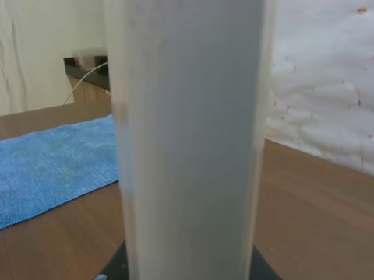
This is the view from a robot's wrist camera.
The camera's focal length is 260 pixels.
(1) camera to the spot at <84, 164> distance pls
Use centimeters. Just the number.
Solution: 43.5
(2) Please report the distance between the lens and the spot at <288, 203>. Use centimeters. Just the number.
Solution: 34.6
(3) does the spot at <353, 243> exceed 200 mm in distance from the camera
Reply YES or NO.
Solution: YES
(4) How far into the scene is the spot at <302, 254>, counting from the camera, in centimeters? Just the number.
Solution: 26.9
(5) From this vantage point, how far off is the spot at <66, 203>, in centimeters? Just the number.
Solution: 34.5
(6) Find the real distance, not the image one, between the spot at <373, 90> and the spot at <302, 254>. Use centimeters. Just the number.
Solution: 27.9
